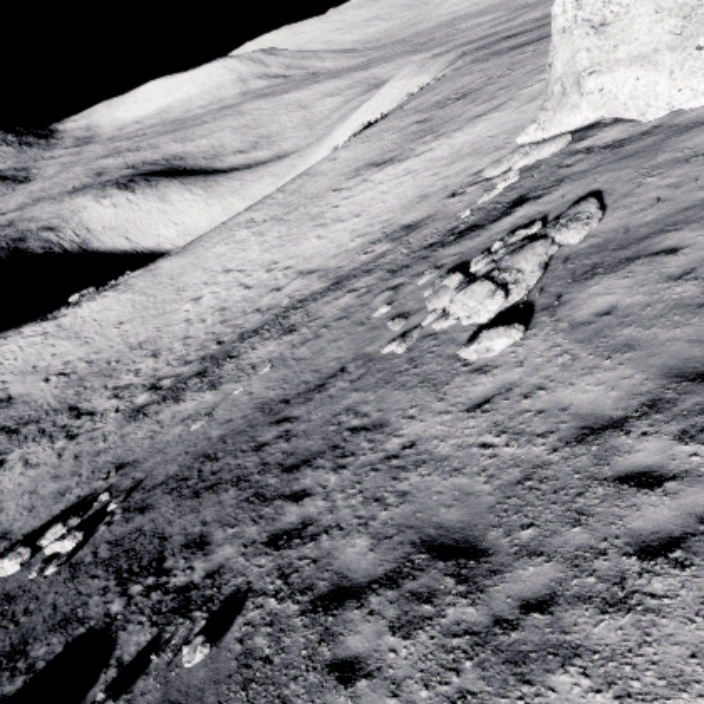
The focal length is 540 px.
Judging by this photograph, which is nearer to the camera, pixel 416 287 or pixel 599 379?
pixel 599 379

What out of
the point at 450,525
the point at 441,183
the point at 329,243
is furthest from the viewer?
the point at 329,243

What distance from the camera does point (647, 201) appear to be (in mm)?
12624

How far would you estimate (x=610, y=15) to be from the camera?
18.7 meters

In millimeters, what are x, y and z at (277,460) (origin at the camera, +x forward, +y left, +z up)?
(11905, 1657, -2440)

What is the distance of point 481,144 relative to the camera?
28.9 metres

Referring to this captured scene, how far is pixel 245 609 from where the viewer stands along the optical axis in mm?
7966

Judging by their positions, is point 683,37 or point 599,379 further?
point 683,37

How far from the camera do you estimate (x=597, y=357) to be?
847cm

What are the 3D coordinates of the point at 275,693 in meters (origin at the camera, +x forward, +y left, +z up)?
(6.29, 0.93, -4.17)

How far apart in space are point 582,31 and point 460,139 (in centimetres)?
1374

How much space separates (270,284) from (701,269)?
24418 mm

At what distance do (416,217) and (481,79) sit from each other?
994 inches

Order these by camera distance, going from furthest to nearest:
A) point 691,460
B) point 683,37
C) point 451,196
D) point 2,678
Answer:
1. point 451,196
2. point 683,37
3. point 2,678
4. point 691,460

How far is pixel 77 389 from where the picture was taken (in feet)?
108

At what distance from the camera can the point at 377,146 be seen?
42681 millimetres

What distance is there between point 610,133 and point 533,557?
17438 mm

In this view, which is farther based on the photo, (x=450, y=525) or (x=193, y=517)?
(x=193, y=517)

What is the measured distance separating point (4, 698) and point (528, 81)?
128 feet

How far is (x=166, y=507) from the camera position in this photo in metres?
13.1

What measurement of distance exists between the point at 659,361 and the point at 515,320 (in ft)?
11.4

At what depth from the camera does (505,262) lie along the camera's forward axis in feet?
42.0

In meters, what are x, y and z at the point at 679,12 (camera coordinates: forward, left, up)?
(17.58, -10.44, 10.73)
